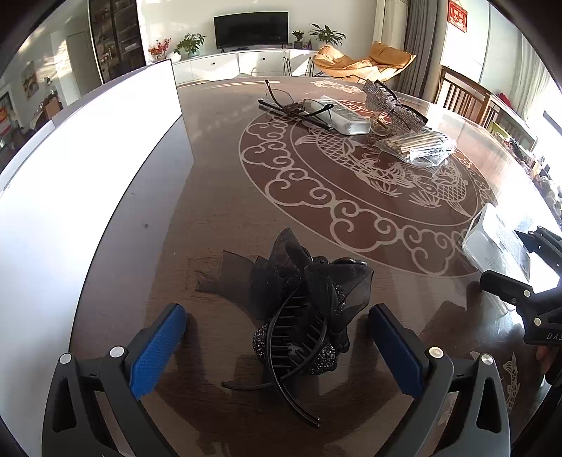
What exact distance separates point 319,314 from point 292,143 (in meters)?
0.185

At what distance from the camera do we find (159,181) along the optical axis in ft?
0.606

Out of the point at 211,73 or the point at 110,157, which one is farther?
the point at 211,73

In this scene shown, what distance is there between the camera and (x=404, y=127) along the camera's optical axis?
20.2 cm

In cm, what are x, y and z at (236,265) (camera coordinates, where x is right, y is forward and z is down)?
(-2.5, 13.5, 1.4)

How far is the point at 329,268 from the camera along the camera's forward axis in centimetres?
9.6

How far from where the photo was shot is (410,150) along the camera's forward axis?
199mm

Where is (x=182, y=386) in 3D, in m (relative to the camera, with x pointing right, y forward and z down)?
(-0.051, 0.092, 0.079)

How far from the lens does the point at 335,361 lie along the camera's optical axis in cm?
8.8

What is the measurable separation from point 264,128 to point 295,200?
0.131 meters

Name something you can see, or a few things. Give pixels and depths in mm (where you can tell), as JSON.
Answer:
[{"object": "box", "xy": [492, 243]}, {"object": "flat white case", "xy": [346, 118], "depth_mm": 224}, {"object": "rhinestone bow clip", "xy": [393, 105], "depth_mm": 192}, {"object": "tall white panel", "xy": [88, 169]}, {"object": "gauze bow", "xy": [302, 309], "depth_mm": 98}]

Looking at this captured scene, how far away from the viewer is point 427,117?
0.328m

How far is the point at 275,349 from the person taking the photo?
0.302ft

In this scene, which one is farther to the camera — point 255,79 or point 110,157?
point 255,79

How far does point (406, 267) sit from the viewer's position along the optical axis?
13.3 centimetres

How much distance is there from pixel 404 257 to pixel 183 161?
0.731 ft

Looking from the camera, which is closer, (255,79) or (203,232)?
(203,232)

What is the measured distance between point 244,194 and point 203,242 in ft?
0.175
